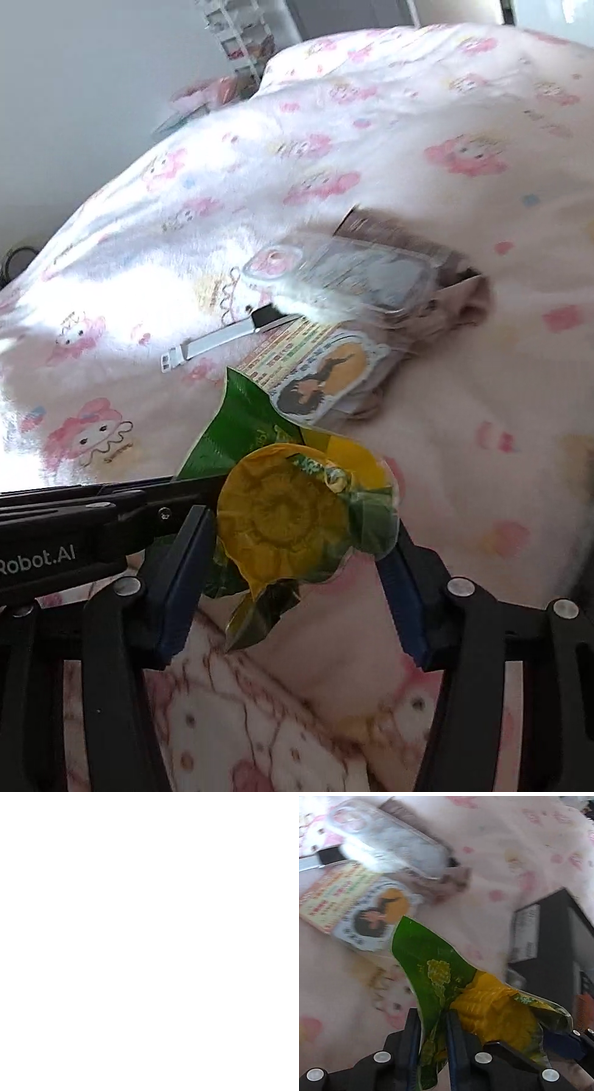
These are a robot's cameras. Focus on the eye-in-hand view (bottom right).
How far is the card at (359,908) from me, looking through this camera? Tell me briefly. 8.1 inches from the camera.
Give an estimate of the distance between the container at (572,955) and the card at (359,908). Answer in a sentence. I'd say 10.1 inches.
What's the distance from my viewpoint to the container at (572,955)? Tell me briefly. Maybe 9.7 inches.
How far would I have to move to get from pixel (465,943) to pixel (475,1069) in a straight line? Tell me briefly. About 8.0 inches apart.
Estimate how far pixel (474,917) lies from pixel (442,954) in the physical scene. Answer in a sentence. It's about 6.4 inches.
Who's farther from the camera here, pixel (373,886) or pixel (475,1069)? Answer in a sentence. Pixel (373,886) is the more distant one.
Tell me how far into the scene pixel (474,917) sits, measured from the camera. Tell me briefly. 11.4 inches, roughly.
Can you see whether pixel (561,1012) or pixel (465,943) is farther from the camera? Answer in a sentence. Pixel (465,943) sits farther back.
